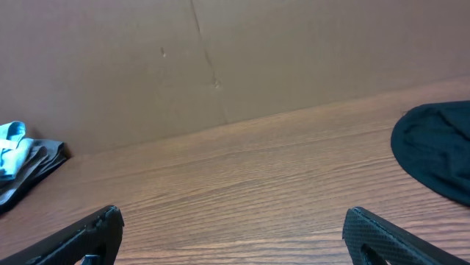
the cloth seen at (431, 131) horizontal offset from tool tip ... right: 32 centimetres
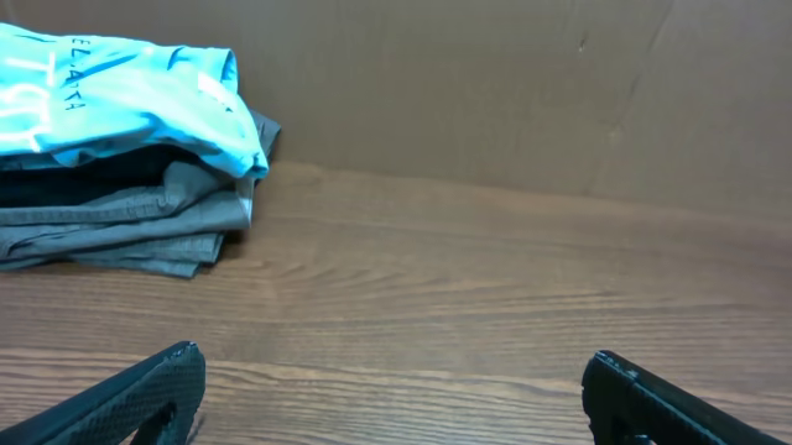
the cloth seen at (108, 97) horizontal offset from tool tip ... left: 24 centimetres
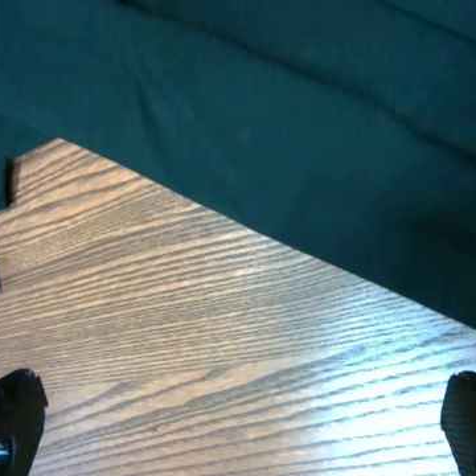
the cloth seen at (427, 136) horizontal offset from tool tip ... right: 8 centimetres
